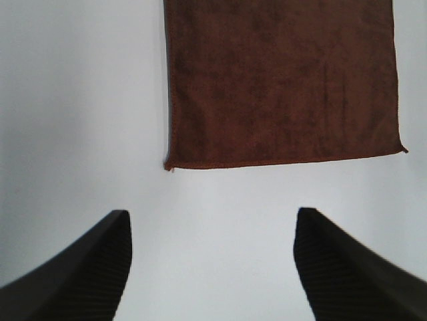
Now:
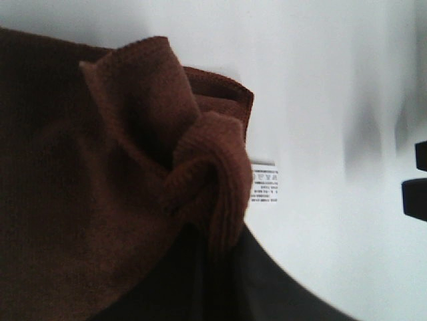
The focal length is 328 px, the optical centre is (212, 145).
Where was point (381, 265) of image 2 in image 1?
[411, 141]
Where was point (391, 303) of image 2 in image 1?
[418, 173]
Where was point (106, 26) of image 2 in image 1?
out of view
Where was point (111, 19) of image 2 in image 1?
out of view
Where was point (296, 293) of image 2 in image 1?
on the gripper
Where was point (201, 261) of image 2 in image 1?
on the gripper
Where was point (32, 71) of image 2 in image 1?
out of view
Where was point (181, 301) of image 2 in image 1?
on the gripper
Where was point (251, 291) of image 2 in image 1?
on the gripper
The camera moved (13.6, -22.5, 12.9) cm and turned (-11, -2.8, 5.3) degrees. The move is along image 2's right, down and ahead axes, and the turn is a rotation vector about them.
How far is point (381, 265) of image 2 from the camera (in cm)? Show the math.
Same point in image 1: (411, 141)
Lens distortion: small
With the camera's turn undone = (411, 141) rotated by (11, 2.8, -5.3) degrees = (435, 55)
Shift in y = 55 - 265 = -210 px
Pixels from centre = 55 - 145 = -90 px
Depth = (focal length · move down - pixels from centre · move ahead) / shift = (328 · (-22.5) - (-90) · 12.9) / (-210) = (-7380 - (-1161)) / (-210) = -6219 / (-210) = 29.6 cm
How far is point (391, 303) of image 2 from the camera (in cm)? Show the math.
Same point in image 1: (418, 173)
Lens distortion: small
With the camera's turn undone = (418, 173) rotated by (11, 2.8, -5.3) degrees = (442, 89)
Shift in y = 89 - 303 = -214 px
Pixels from centre = 89 - 145 = -56 px
Depth = (focal length · move down - pixels from centre · move ahead) / shift = (328 · (-22.5) - (-56) · 12.9) / (-214) = (-7380 - (-722.4)) / (-214) = -6657.6 / (-214) = 31.1 cm
